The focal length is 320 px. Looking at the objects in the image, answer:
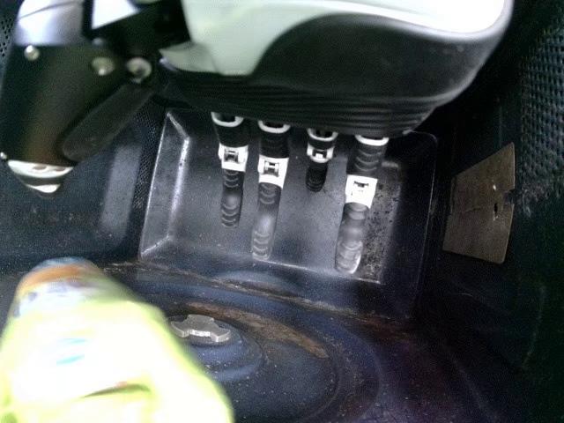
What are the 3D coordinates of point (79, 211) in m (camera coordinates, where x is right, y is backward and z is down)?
(-0.204, -0.265, 0.021)

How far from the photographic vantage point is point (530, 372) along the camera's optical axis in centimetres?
7.8

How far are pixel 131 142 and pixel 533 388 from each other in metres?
0.375

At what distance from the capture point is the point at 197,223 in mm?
389

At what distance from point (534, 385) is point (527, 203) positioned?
2.74 inches

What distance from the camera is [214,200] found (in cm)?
38.5

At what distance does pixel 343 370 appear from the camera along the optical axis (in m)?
0.180

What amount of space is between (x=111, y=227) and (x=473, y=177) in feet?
1.104

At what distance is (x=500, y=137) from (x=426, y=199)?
0.541ft

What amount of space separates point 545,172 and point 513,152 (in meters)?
0.032

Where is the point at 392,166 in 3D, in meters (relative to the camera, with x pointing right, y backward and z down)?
(0.105, -0.337, -0.024)

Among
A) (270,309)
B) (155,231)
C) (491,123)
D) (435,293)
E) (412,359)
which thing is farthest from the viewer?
(155,231)

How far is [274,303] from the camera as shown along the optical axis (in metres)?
0.300

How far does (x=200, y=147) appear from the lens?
38.8 cm

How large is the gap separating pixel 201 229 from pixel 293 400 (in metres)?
0.279

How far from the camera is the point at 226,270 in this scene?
364 mm

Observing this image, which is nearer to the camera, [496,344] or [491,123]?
[496,344]

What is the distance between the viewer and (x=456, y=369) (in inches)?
5.65

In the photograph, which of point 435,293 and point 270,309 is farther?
point 270,309

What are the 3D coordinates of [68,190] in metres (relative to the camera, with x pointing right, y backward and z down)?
(-0.204, -0.248, 0.001)

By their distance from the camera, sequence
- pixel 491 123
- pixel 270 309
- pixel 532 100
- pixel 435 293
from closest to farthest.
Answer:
pixel 532 100
pixel 491 123
pixel 435 293
pixel 270 309

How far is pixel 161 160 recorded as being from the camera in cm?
37.2

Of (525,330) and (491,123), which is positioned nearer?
(525,330)
